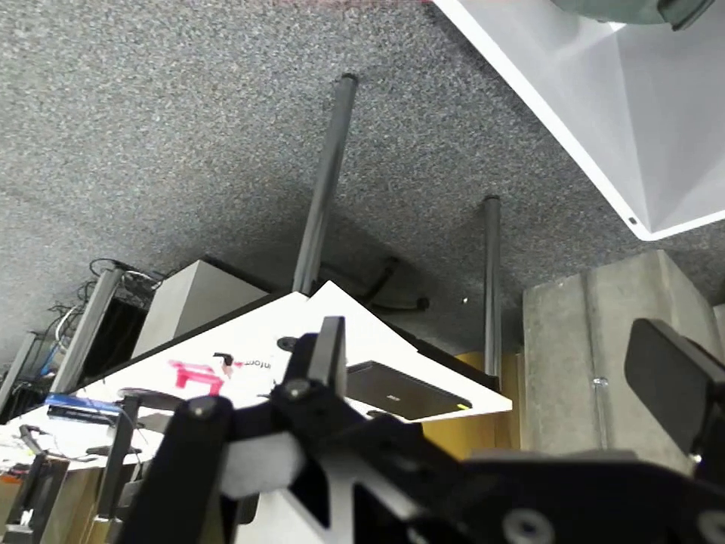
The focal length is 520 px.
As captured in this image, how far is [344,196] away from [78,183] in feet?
3.391

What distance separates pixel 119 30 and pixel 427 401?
1282mm

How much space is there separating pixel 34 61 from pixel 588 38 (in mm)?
1523

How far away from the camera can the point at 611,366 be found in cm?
181.2

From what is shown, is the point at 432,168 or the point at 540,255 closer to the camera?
the point at 432,168

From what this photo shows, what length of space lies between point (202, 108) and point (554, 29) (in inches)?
48.32

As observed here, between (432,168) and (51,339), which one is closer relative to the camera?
(432,168)

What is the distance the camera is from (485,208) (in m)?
1.742

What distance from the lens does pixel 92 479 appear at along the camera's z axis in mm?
5832

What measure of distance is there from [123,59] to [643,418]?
6.316 feet

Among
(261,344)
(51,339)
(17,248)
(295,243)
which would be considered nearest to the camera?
(261,344)

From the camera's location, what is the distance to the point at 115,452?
5.543 ft

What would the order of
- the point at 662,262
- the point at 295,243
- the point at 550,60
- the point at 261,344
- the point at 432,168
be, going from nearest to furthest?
the point at 550,60
the point at 261,344
the point at 432,168
the point at 662,262
the point at 295,243

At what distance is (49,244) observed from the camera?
8.127 feet

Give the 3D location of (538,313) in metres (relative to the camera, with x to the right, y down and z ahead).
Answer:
(0.739, 0.176, 2.146)

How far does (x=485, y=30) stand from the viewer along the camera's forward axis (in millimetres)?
458

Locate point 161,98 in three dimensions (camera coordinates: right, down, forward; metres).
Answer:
(-0.604, -0.522, 1.583)

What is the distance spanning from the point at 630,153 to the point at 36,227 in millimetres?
2463

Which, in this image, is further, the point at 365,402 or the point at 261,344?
the point at 365,402

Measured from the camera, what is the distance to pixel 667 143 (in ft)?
2.303

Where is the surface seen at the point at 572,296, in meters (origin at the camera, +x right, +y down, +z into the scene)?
(0.851, 0.099, 2.057)

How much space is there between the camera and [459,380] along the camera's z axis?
1.298 metres

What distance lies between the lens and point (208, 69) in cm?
146.1
